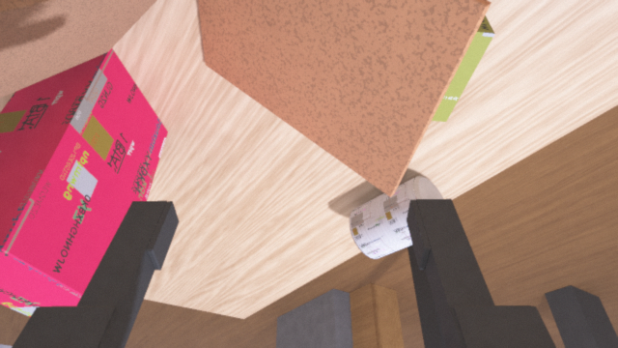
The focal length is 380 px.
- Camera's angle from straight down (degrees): 52°
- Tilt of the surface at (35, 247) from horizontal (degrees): 90°
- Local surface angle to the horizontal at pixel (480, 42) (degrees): 0°
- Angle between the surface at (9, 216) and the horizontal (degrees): 90°
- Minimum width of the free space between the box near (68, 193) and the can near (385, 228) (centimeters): 24.9 cm
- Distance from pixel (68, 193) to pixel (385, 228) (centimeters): 33.5 cm
